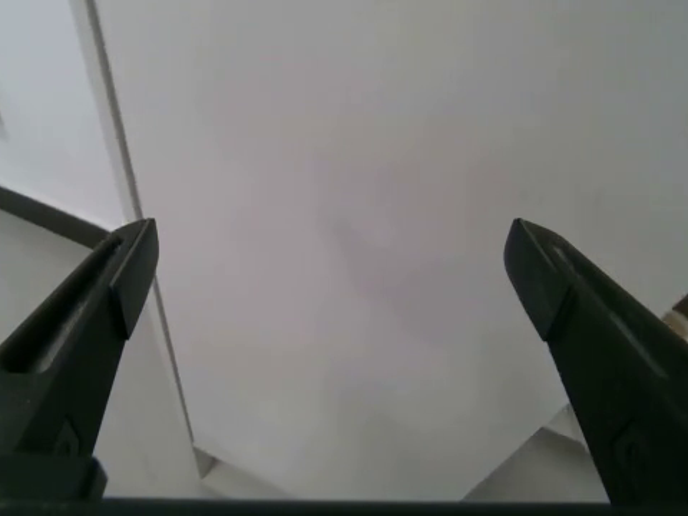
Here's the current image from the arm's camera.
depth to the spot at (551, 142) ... 20 cm.
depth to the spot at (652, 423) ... 8 cm.
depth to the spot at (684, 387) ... 8 cm.
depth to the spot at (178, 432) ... 68 cm.
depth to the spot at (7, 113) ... 73 cm.
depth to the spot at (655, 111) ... 18 cm.
